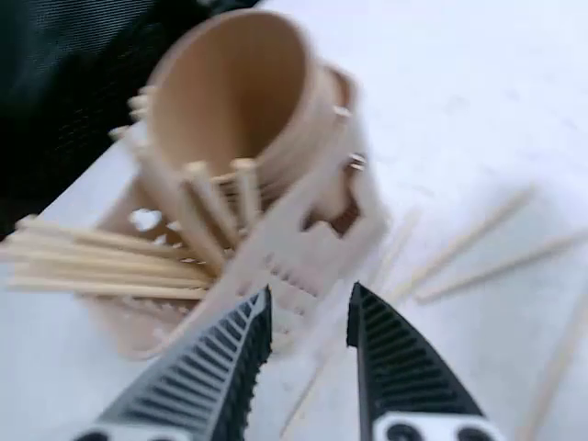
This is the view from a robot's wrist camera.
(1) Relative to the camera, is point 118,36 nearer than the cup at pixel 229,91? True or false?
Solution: False
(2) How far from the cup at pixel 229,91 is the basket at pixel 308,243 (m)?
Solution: About 0.085 m
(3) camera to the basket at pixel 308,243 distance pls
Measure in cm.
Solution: About 21.8 cm
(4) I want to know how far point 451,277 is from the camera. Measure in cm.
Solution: About 29.0 cm
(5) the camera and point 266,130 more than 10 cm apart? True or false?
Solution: True
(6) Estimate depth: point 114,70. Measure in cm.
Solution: About 64.3 cm
